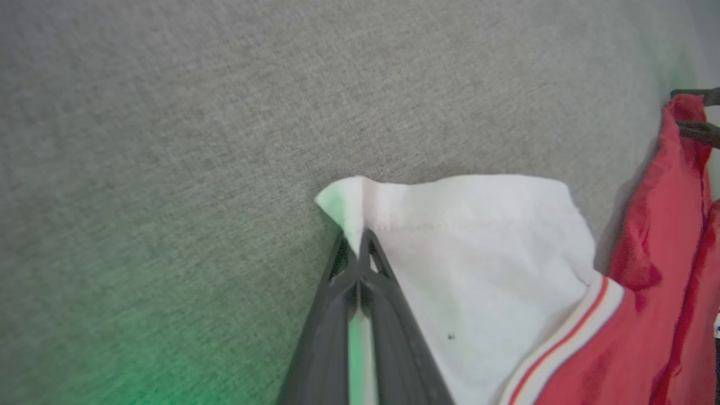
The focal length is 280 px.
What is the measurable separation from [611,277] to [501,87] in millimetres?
134

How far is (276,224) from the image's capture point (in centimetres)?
9.7

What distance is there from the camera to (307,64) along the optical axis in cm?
10.8

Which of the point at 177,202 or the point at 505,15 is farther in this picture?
the point at 505,15

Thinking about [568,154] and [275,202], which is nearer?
[275,202]

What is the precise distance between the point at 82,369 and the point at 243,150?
0.260ft

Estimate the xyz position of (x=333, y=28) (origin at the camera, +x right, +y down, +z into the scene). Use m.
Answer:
(-0.011, -0.067, 0.115)

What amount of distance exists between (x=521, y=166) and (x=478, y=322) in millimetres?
79

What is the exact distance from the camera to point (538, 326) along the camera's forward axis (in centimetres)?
12.2

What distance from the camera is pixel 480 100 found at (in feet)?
0.449

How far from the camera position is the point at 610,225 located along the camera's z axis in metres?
0.168

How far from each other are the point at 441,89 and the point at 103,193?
13.4 centimetres

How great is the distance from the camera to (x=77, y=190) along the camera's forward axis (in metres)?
0.079

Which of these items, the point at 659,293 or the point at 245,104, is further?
the point at 659,293

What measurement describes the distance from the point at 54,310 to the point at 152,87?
0.237ft

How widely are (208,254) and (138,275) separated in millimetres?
20

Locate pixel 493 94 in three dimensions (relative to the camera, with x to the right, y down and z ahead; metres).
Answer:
(0.068, -0.049, 0.141)

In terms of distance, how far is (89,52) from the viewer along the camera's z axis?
8.4cm

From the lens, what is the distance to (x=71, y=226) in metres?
0.077

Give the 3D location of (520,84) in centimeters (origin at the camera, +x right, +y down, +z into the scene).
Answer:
(8.7, -5.8, 14.9)

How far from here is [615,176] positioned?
0.564 feet
